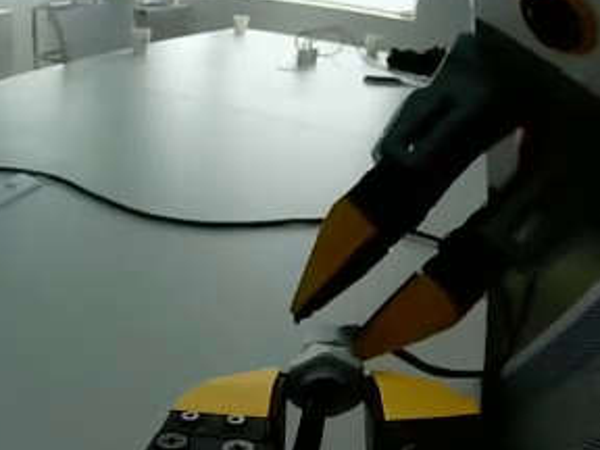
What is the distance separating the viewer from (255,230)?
0.51 meters

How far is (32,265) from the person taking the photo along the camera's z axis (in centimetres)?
39.8

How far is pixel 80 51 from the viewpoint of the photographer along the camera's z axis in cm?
125.6

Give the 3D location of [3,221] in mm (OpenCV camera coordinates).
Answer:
(-361, 6, 450)

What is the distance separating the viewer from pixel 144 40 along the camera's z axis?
4.407 ft

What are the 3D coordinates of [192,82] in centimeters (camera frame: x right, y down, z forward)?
(-27.6, -35.6, 105.4)

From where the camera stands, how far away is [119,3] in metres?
1.43

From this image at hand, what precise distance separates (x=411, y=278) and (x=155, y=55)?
1391mm

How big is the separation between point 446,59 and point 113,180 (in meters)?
0.52

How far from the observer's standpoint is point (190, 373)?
325 mm

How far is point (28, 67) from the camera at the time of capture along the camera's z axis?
119.44 inches

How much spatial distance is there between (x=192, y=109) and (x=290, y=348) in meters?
0.64

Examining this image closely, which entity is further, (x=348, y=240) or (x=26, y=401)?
(x=26, y=401)

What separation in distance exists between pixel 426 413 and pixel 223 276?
1.180 ft

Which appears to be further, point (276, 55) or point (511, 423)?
point (276, 55)

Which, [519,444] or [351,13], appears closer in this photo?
[519,444]

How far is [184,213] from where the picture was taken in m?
0.52
